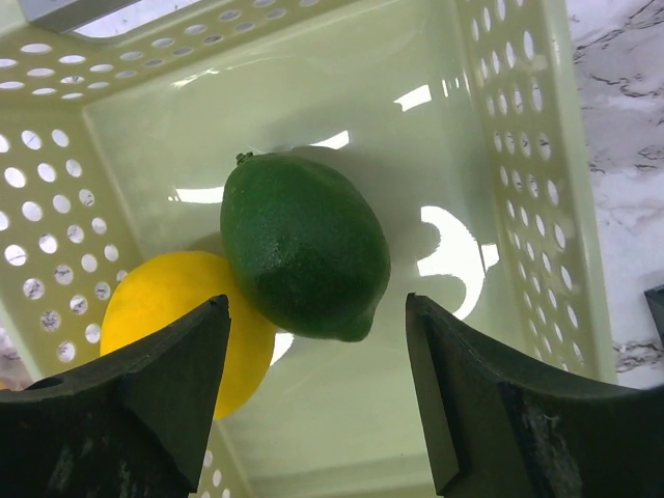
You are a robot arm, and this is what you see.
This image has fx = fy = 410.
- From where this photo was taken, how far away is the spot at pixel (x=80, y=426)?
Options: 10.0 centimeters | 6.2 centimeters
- 6.2 centimeters
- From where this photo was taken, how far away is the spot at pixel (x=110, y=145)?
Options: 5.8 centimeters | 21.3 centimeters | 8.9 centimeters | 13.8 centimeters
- 21.3 centimeters
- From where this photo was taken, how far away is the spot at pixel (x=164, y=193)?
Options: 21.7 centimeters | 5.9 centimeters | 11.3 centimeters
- 21.7 centimeters
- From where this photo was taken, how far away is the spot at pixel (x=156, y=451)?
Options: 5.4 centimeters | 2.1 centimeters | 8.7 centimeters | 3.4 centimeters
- 8.7 centimeters
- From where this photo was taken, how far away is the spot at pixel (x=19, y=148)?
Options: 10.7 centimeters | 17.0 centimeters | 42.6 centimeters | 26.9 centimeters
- 17.0 centimeters
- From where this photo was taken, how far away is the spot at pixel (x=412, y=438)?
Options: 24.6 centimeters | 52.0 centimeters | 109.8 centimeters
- 24.6 centimeters
